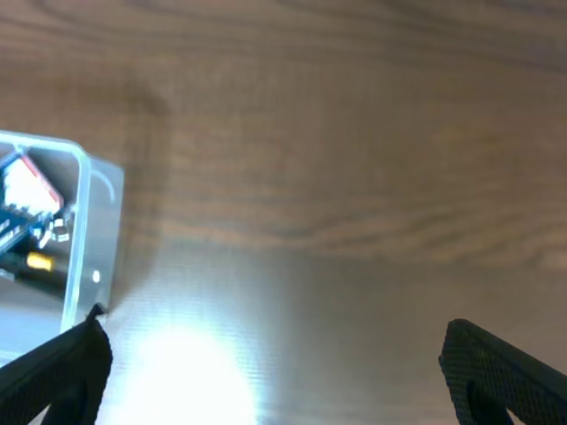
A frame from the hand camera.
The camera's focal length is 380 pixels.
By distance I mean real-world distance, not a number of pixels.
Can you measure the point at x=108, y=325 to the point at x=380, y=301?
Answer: Roughly 282 millimetres
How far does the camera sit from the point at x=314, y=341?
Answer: Roughly 390 millimetres
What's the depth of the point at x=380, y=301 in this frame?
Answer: Roughly 387 millimetres
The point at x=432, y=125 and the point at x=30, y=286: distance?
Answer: Roughly 443 millimetres
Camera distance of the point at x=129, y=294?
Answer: Roughly 392 millimetres
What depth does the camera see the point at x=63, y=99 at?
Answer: Roughly 386 millimetres
